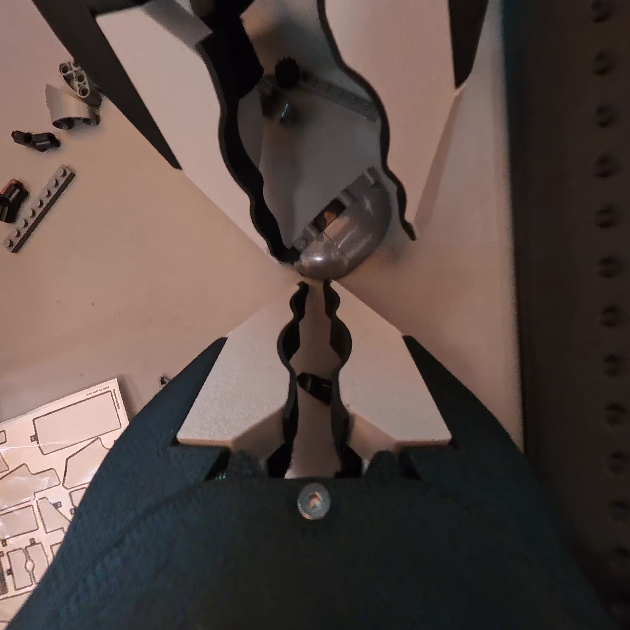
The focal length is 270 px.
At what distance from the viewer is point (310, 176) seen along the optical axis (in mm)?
152

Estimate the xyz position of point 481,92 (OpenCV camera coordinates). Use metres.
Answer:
(0.087, -0.116, 0.141)

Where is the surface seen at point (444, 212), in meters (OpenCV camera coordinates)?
(0.070, -0.055, 0.146)

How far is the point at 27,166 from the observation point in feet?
0.557

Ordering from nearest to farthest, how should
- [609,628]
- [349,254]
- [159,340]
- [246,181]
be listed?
[609,628] → [246,181] → [349,254] → [159,340]

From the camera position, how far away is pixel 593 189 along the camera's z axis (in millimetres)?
118

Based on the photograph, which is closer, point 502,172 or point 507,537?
point 507,537

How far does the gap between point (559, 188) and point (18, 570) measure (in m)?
0.376

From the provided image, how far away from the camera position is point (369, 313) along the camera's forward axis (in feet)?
0.349

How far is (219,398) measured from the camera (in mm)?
73

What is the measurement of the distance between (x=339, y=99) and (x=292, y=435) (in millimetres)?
183

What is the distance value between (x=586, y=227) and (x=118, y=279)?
0.246 metres

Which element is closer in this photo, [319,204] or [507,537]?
[507,537]

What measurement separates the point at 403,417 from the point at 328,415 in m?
0.095

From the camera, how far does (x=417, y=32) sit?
0.062m

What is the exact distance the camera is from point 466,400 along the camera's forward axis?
7.2 cm

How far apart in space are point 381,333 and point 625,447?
0.129 metres

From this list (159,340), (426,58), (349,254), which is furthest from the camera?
(159,340)

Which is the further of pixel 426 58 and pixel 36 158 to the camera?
pixel 36 158

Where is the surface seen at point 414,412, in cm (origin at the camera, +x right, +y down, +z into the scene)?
(2.5, 2.5, 6.9)

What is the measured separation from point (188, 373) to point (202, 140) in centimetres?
7.5

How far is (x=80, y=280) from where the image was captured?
6.67 inches

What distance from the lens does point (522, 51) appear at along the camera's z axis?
129 mm
